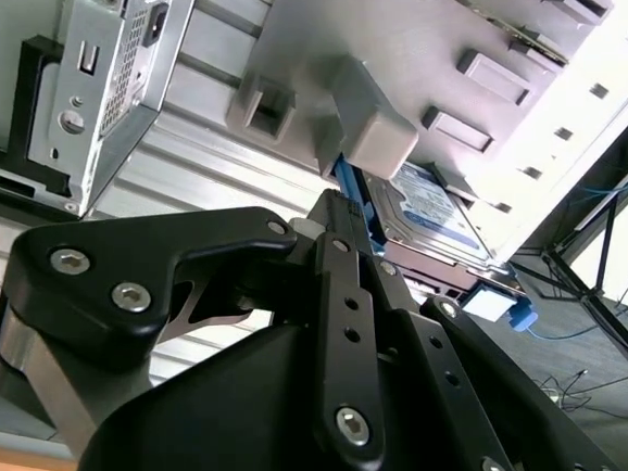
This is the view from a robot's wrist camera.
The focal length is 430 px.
Prompt: Give the depth of the surface at (543, 294) relative to the camera. (in inches) Tell me briefly.
Response: Looks like 62.2 inches.

Prompt: farther from camera: the surface at (426, 128) or the surface at (506, 386)? Tell me briefly.
Response: The more distant is the surface at (426, 128).

Prompt: For this image, determine the depth of the surface at (346, 396). (in inches) Tell me briefly.
Response: Looks like 2.7 inches.

Prompt: how far between the surface at (374, 372) and the surface at (141, 334)
(in inches) Tell me briefly.
Response: ~1.6 inches

Prompt: Give the depth of the surface at (141, 334) relative to the camera. (in inches) Tell me briefly.
Response: Maybe 2.7 inches.

Prompt: Looking at this photo, what's the depth of the surface at (374, 372)? (in inches) Tell me briefly.
Response: Roughly 3.0 inches from the viewpoint.

